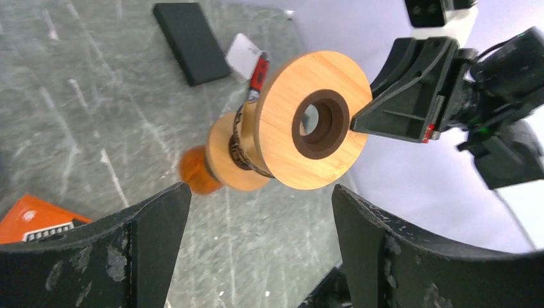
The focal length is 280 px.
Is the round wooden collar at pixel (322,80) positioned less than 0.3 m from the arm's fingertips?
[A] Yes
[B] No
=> A
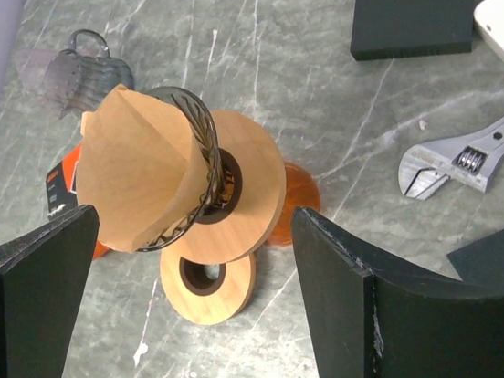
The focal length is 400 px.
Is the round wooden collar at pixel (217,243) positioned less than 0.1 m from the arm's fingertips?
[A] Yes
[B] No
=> B
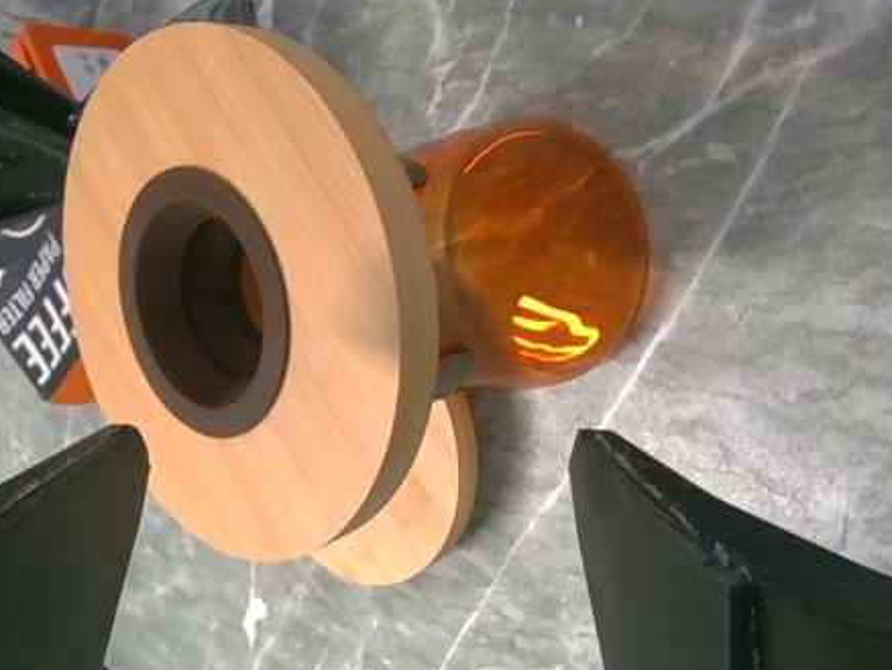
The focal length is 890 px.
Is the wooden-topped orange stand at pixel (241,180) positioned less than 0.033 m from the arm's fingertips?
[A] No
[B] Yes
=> A
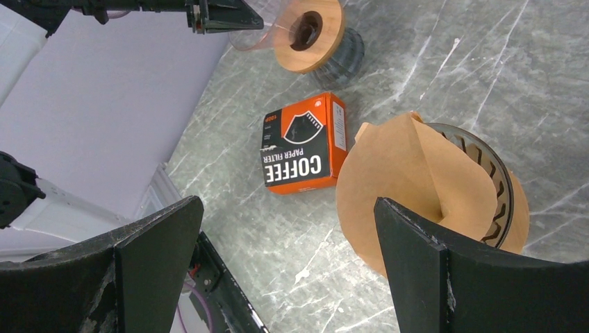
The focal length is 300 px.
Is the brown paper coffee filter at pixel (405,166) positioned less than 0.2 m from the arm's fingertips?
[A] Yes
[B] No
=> A
